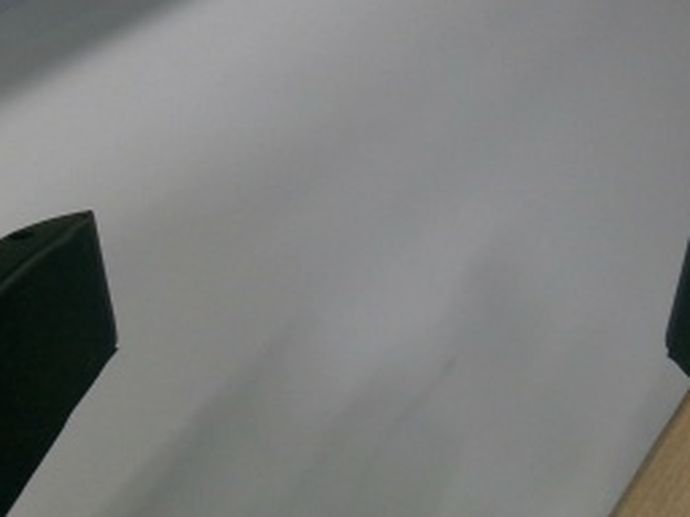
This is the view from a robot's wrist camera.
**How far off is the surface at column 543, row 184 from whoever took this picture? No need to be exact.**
17 centimetres.

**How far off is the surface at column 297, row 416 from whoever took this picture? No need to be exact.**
13 centimetres.

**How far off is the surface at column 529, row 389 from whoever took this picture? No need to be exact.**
13 centimetres.

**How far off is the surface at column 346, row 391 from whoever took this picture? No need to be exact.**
13 centimetres.

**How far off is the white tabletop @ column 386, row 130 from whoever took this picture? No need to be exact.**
18 centimetres.

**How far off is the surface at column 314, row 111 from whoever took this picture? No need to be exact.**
18 centimetres.

